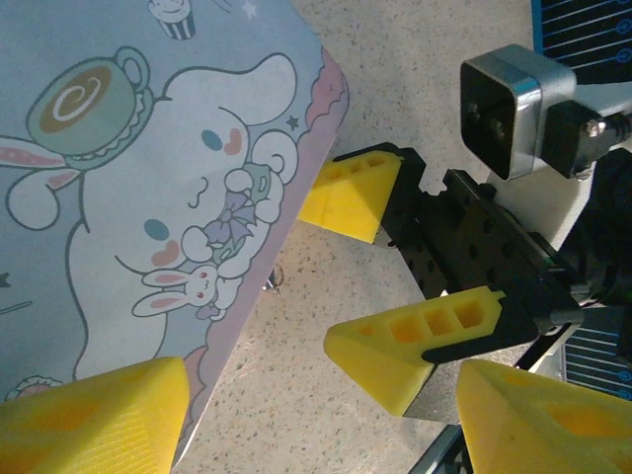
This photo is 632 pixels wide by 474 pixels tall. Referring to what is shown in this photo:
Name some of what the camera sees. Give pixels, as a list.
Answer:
- hasp (274, 281)

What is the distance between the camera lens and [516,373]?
0.08m

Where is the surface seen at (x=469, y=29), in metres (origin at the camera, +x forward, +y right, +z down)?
(0.404, 0.163, -0.220)

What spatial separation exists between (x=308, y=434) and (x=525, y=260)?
193mm

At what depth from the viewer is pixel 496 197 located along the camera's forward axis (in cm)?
19.3

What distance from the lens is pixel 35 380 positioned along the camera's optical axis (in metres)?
0.10

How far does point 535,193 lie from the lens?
6.56 inches

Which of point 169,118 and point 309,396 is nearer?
point 169,118

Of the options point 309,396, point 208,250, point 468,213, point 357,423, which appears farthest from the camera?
point 357,423

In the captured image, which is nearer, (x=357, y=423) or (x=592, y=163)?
(x=592, y=163)

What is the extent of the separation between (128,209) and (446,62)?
1.176 feet

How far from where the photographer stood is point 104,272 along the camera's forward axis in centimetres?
10.6

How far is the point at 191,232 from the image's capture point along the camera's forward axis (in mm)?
124

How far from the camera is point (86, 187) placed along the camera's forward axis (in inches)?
4.04

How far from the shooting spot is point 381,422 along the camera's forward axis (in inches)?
12.74

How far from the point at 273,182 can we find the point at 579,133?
0.11 metres

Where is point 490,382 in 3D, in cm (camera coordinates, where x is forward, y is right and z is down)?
(7.6, 3.5, 2.9)

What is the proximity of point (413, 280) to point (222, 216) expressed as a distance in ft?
0.82
